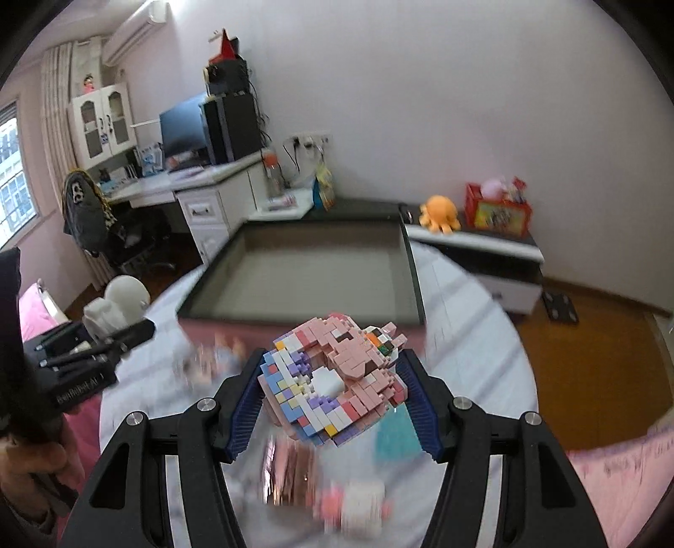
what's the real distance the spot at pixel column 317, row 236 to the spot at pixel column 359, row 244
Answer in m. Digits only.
0.072

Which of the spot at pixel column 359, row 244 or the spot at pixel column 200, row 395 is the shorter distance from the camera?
spot at pixel column 200, row 395

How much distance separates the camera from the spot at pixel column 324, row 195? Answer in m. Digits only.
1.303

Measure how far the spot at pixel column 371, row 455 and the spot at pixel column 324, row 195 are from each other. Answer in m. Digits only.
1.282

